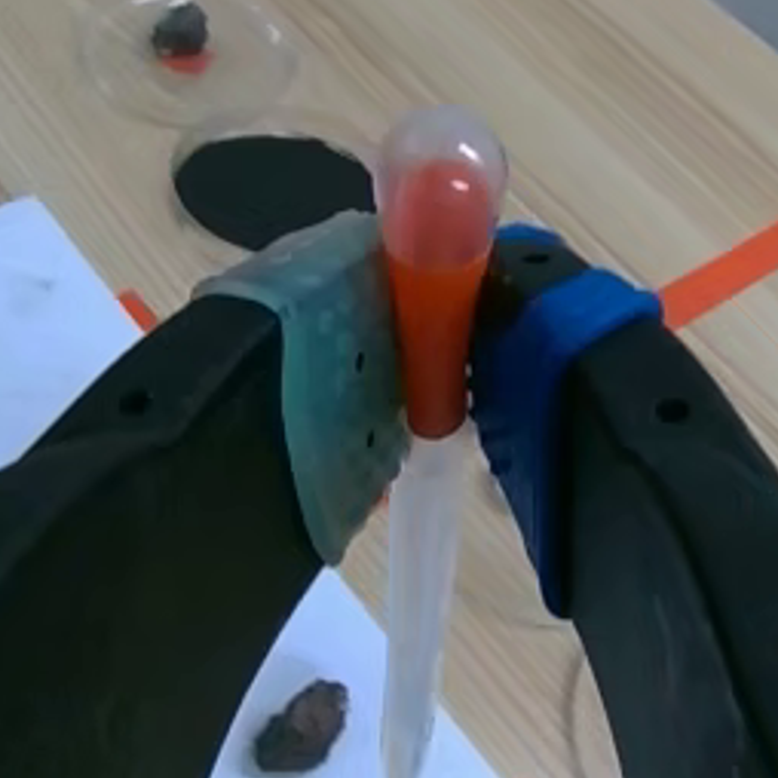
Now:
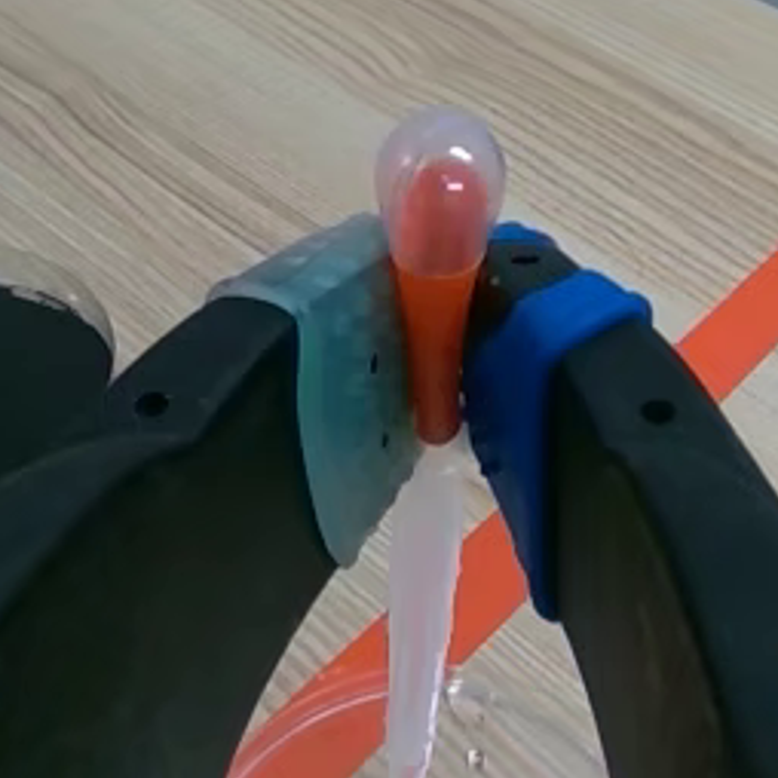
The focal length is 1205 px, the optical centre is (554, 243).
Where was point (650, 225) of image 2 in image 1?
[700, 191]
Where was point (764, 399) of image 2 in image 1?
[750, 311]
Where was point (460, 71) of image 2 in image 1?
[594, 69]
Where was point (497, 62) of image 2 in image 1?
[618, 68]
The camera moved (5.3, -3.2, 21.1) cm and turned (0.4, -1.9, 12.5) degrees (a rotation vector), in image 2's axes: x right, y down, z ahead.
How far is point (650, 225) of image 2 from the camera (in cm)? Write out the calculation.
Same point in image 1: (700, 191)
Lens distortion: small
With the camera's turn undone = (700, 191) rotated by (-0.4, 1.9, -12.5) degrees = (726, 164)
Parallax in x = 726 - 650 = 76 px
Pixels from centre = 726 - 554 = 172 px
Depth = (focal length * move right - pixels from centre * move ahead) / parallax = (1205 * 5.3 - 172 * 21.1) / 76 = (6386.5 - 3629.2) / 76 = 2757.3 / 76 = 36.3 cm
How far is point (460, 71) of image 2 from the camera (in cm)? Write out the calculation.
Same point in image 1: (594, 69)
Lens distortion: small
With the camera's turn undone = (594, 69) rotated by (-0.4, 1.9, -12.5) degrees = (596, 68)
Parallax in x = 596 - 460 = 136 px
Pixels from centre = 596 - 554 = 42 px
Depth = (focal length * move right - pixels from centre * move ahead) / parallax = (1205 * 5.3 - 42 * 21.1) / 136 = (6386.5 - 886.2) / 136 = 5500.3 / 136 = 40.4 cm
